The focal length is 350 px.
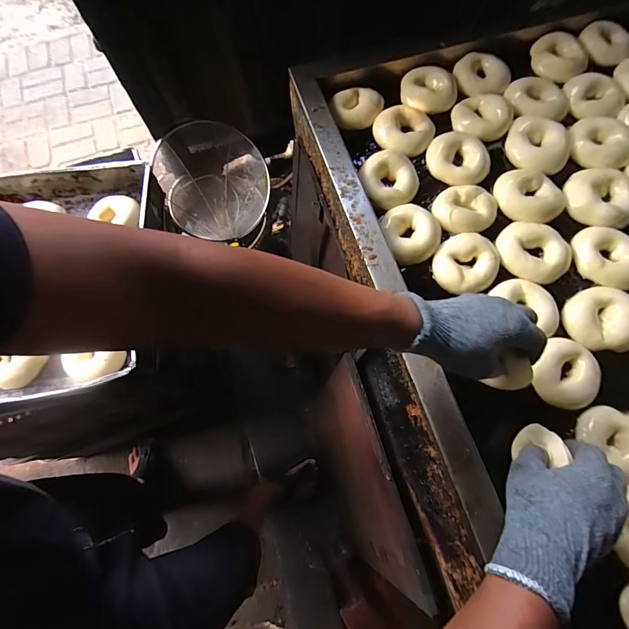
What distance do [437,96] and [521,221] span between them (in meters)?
0.27

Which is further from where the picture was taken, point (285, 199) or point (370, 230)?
point (285, 199)

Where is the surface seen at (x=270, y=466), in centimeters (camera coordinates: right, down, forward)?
(-13.8, 48.2, 112.0)

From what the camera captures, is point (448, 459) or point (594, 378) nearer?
point (448, 459)

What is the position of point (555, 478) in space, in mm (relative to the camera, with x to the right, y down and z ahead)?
(219, 149, 321)

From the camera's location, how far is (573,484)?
31.2 cm

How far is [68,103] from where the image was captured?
2030 millimetres

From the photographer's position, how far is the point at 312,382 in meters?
1.18

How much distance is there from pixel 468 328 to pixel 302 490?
0.93 metres

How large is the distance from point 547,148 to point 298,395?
92.1 cm

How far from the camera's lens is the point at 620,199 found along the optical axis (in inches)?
22.18

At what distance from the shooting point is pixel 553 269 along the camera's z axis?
0.53m

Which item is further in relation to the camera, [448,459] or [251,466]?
[251,466]

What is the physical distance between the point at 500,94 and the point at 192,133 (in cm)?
84.4

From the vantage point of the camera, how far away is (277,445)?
1.15 meters

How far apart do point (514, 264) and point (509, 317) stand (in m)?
0.24

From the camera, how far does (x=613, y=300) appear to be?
1.658 ft

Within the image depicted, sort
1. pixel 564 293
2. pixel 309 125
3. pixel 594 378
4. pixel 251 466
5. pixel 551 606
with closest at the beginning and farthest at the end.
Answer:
pixel 551 606, pixel 594 378, pixel 564 293, pixel 309 125, pixel 251 466

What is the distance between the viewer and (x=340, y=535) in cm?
103.6

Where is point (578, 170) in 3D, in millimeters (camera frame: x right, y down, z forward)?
(440, -240, 589)

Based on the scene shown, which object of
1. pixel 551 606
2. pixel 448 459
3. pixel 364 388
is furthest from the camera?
pixel 364 388

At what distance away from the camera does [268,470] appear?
1116 millimetres

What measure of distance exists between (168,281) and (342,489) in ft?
3.34
